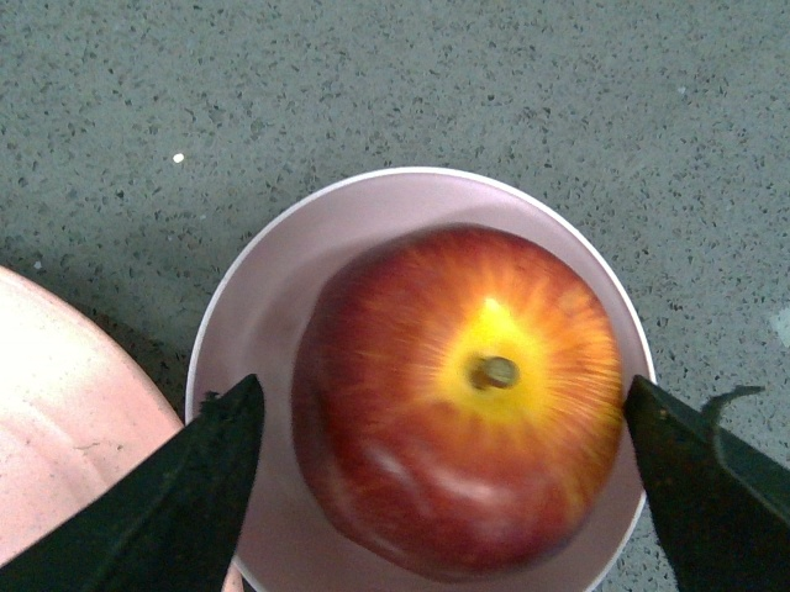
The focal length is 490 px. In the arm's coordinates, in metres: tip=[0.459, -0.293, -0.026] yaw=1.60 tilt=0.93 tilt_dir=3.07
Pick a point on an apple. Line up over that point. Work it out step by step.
Apple: pixel (463, 395)
Spot straight below the gripper: (443, 392)
Error right in the picture ≈ 0.001 m
Error up in the picture ≈ -0.002 m
Picture right, in the arm's axes = (cos(yaw), sin(yaw)) = (cos(1.60), sin(1.60)) = (-0.029, 1.000)
Picture up, in the arm's axes = (-sin(yaw), cos(yaw)) = (-1.000, -0.029)
Move = error right × picture right + error up × picture up = 0.001 × (-0.029, 1.000) + (-0.002) × (-1.000, -0.029) = (0.002, 0.001) m
Goal = tip + move = (0.459, -0.293) + (0.002, 0.001) = (0.461, -0.292) m
Distance to move = √(0.002² + 0.001²) = 0.002 m
Lined up already (within 0.02 m)? 0.002 < 0.02, so yes
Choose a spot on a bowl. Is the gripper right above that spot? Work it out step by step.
Bowl: pixel (273, 321)
Spot straight below the gripper: (443, 392)
Error right in the picture ≈ -0.039 m
Error up in the picture ≈ 0.024 m
Picture right, in the arm's axes = (cos(yaw), sin(yaw)) = (cos(1.60), sin(1.60)) = (-0.029, 1.000)
Picture up, in the arm's axes = (-sin(yaw), cos(yaw)) = (-1.000, -0.029)
Move = error right × picture right + error up × picture up = -0.039 × (-0.029, 1.000) + 0.024 × (-1.000, -0.029) = (-0.023, -0.040) m
Goal = tip + move = (0.459, -0.293) + (-0.023, -0.040) = (0.436, -0.333) m
Distance to move = √((-0.023)² + (-0.040)²) = 0.046 m
Lined up (within 0.02 m)? 0.046 ≥ 0.02, so no
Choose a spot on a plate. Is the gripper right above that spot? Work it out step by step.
Plate: pixel (62, 432)
Spot straight below the gripper: (443, 392)
Error right in the picture ≈ -0.093 m
Error up in the picture ≈ -0.005 m
Picture right, in the arm's axes = (cos(yaw), sin(yaw)) = (cos(1.60), sin(1.60)) = (-0.029, 1.000)
Picture up, in the arm's axes = (-sin(yaw), cos(yaw)) = (-1.000, -0.029)
Move = error right × picture right + error up × picture up = -0.093 × (-0.029, 1.000) + (-0.005) × (-1.000, -0.029) = (0.008, -0.093) m
Goal = tip + move = (0.459, -0.293) + (0.008, -0.093) = (0.467, -0.386) m
Distance to move = √(0.008² + (-0.093)²) = 0.093 m
Lined up (within 0.02 m)? 0.093 ≥ 0.02, so no
